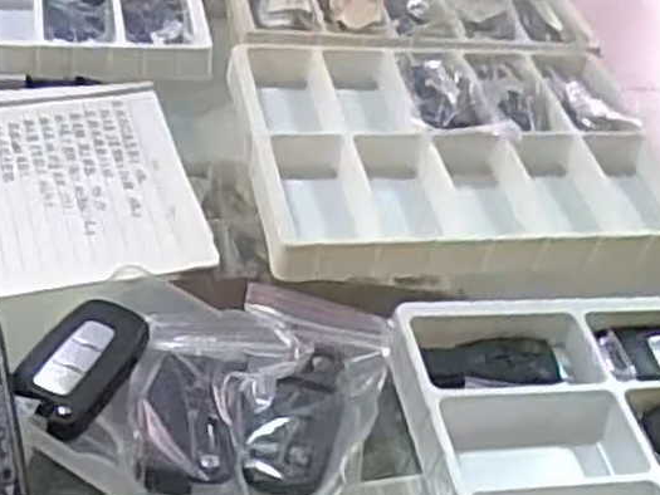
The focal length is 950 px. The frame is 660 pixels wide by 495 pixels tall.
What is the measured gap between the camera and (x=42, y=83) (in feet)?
1.737

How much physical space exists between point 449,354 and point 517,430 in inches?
1.73

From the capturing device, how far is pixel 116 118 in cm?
51.3

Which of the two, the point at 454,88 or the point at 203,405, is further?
the point at 454,88

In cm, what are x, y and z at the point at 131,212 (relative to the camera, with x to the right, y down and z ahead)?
(-10.0, -1.7, 47.2)

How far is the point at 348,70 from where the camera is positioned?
58.6cm

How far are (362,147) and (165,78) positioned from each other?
0.458ft

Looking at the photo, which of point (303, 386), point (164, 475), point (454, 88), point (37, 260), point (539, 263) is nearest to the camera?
point (164, 475)

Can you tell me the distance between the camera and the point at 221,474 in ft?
1.140

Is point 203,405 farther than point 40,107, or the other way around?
point 40,107

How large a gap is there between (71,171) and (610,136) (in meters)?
0.307

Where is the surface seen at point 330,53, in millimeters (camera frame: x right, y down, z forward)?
(0, -118, 584)

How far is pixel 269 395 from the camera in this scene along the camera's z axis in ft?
1.255

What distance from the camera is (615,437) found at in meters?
0.412

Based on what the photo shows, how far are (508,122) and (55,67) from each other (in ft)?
0.850

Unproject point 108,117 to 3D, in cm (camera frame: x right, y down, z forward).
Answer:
(-12.1, -7.1, 51.5)

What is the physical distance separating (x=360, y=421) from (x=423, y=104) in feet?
0.717

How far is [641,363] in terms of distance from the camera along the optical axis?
0.451 metres

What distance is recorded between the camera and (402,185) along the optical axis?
1.771ft

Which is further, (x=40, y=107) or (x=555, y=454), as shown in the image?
(x=40, y=107)

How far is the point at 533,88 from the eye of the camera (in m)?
0.576

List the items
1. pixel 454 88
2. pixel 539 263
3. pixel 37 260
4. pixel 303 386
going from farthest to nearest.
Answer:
pixel 454 88 > pixel 539 263 > pixel 37 260 > pixel 303 386

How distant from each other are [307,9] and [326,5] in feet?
0.050
